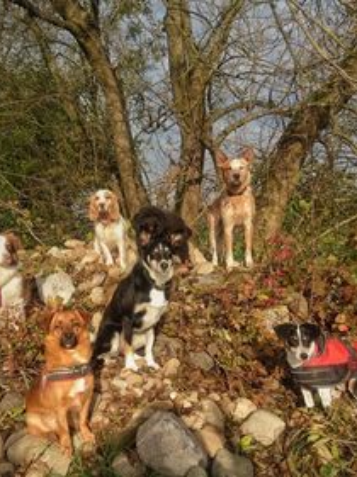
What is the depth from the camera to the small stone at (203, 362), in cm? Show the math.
Edge pixels: (188, 355), (215, 365)
Real span across the view ≈ 24.7 cm
Span in pixels = √((215 − 188)² + (365 − 355)²) = 29 px
Focal length ≈ 530 px
Depth = focal length × real span / span in pixels = 530 × 24.7 / 29 = 451.4 cm
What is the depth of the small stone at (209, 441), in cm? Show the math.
Edge pixels: (202, 426), (220, 451)
Real span across the view ≈ 21.3 cm
Span in pixels = √((220 − 202)² + (451 − 426)²) = 31 px
Depth = focal length × real span / span in pixels = 530 × 21.3 / 31 = 364.2 cm
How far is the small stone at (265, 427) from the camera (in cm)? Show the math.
Edge pixels: (246, 418), (279, 437)
Real span across the view ≈ 27.8 cm
Span in pixels = √((279 − 246)² + (437 − 418)²) = 38 px
Depth = focal length × real span / span in pixels = 530 × 27.8 / 38 = 387.7 cm
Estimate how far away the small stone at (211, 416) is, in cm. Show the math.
Edge pixels: (210, 398), (222, 431)
Real span across the view ≈ 25.6 cm
Span in pixels = √((222 − 210)² + (431 − 398)²) = 35 px
Depth = focal length × real span / span in pixels = 530 × 25.6 / 35 = 387.7 cm
